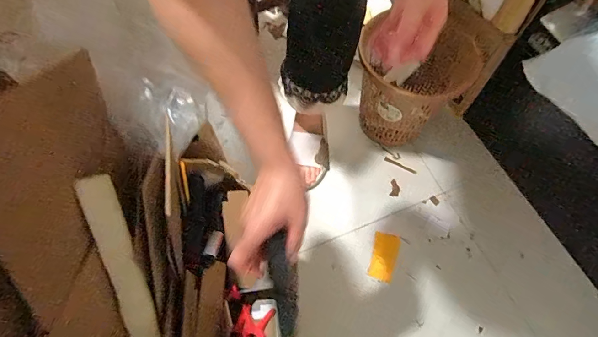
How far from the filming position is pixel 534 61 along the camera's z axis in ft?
2.329

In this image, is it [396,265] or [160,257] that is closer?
[160,257]

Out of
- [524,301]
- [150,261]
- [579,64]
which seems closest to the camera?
[150,261]

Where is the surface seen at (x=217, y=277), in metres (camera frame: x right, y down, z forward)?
(-0.157, 0.210, 0.696)

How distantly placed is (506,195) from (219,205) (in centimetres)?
74.5

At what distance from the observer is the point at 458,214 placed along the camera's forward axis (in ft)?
3.117

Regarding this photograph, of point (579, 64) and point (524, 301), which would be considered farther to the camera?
point (524, 301)

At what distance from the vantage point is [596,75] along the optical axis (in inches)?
24.50

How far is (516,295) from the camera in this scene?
2.808ft

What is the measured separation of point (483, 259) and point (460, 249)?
0.187ft

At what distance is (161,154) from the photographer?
630mm

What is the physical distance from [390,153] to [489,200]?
11.23 inches

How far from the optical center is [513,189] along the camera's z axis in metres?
0.951

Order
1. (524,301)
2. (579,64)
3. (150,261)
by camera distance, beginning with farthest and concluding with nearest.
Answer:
1. (524,301)
2. (579,64)
3. (150,261)

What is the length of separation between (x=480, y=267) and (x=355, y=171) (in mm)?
387

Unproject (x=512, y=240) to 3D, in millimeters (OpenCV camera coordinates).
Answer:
(535, 179, 904)

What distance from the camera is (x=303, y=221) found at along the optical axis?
1.409 feet

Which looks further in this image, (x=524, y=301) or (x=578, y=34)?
(x=524, y=301)

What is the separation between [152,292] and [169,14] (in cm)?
44.2

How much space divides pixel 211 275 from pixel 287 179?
1.184 feet

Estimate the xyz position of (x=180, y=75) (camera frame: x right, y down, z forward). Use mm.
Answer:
(-205, -160, 623)

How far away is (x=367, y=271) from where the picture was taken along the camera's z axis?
0.872 meters

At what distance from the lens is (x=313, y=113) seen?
97.4 cm
